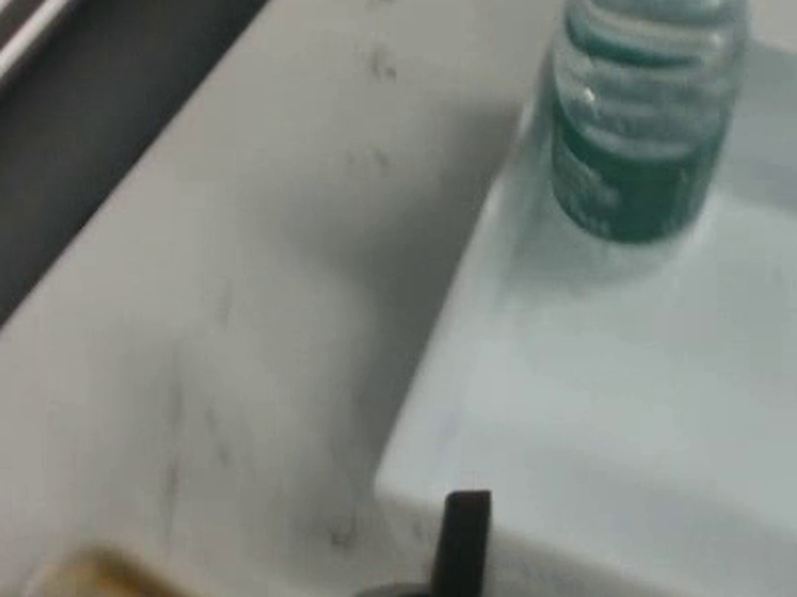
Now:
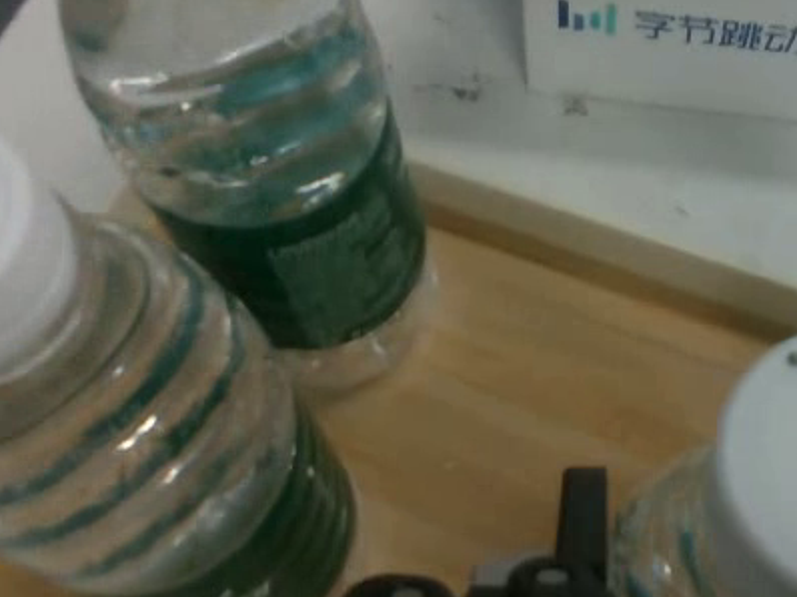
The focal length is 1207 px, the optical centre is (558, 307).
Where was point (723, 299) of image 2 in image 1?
out of view
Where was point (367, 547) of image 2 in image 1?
out of view
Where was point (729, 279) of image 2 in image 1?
out of view
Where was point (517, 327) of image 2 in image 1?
out of view
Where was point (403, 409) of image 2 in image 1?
out of view
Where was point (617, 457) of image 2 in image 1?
out of view
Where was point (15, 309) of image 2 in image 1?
out of view
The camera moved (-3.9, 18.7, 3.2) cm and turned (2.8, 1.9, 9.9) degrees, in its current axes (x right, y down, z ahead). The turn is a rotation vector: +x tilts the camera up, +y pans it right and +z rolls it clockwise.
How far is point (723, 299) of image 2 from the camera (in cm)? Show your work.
Match in image 1: out of view, so can't triangulate
Estimated depth ≈ 35.0 cm
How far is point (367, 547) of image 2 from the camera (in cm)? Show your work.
Match in image 1: out of view, so can't triangulate
Estimated depth ≈ 32.3 cm
